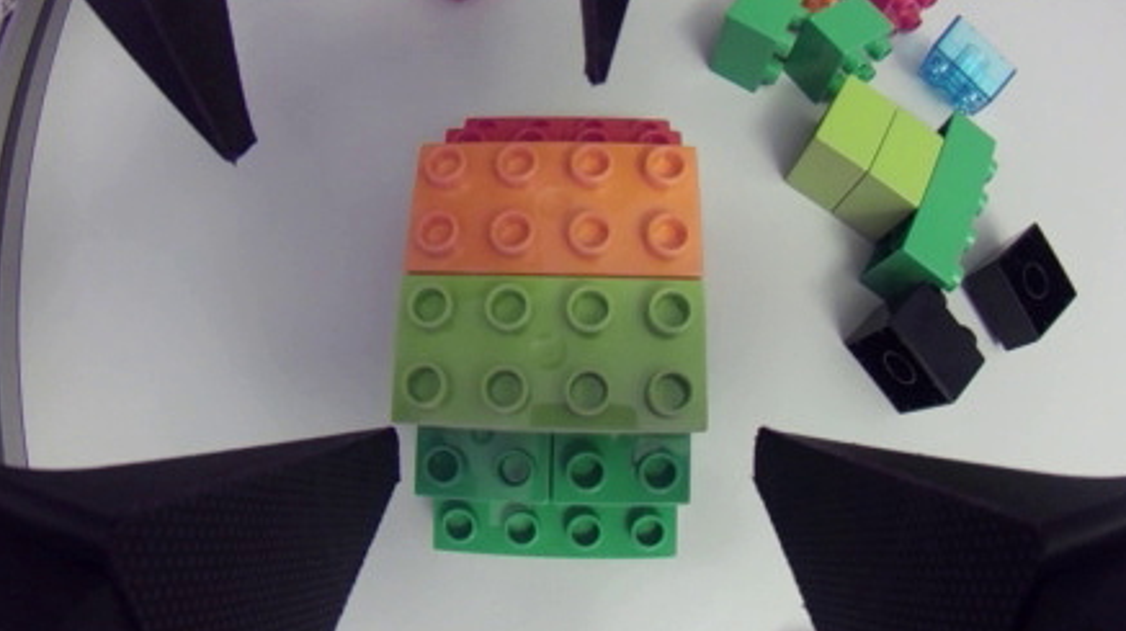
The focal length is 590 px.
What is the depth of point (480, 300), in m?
0.117
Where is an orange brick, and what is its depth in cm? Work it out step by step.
Location: (532, 207)
Edge pixels: (414, 206), (697, 211)
Size in the image = √((697 - 414)² + (211 - 206)²) = 283 px
True size ≈ 6.1 cm
Distance = focal length × true size / size in the image = 590 × 6.1 / 283 = 12.7 cm
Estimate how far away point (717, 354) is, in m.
0.172
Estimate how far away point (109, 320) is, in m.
0.174
